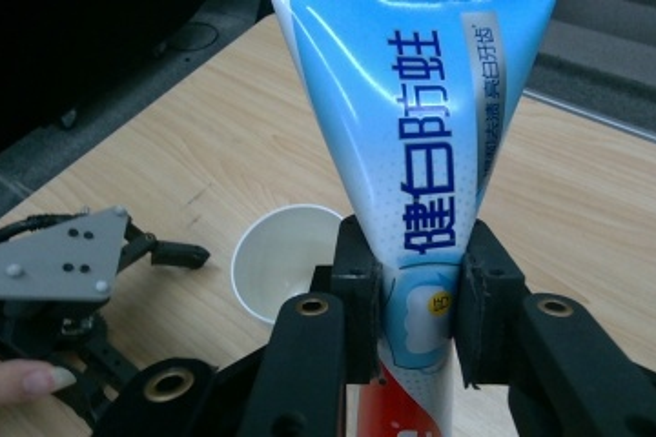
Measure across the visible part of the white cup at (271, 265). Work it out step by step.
Real span ≈ 7.2 cm
Edges: (239, 298), (328, 209)
Apparent span = sqrt((328 - 239)^2 + (298 - 209)^2) = 126 px
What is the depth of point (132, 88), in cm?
140.5
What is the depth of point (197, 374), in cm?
5.8
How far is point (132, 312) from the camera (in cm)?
31.8
